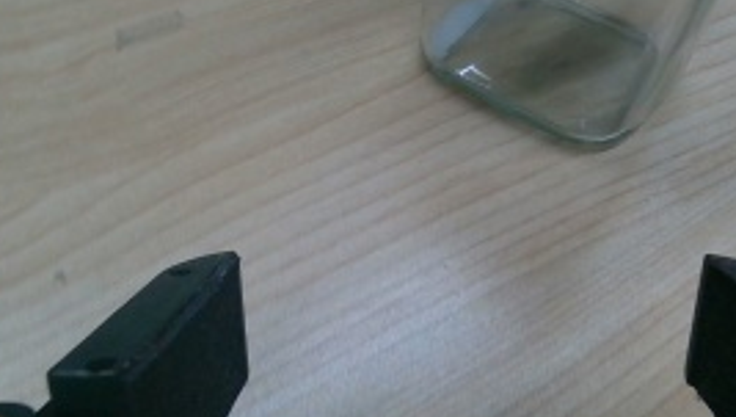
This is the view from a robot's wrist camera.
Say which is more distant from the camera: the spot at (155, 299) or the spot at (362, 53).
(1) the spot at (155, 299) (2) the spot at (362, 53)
(2)
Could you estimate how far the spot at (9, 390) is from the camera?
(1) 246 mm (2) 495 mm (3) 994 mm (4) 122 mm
(4)
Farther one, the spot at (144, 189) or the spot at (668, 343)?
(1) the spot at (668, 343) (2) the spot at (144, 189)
(2)
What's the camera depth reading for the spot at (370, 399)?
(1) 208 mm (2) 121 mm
(2)
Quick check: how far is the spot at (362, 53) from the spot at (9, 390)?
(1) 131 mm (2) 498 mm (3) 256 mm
(1)
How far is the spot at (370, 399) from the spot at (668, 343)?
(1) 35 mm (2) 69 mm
(2)
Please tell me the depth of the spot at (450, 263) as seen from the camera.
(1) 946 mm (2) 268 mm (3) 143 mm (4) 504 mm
(3)
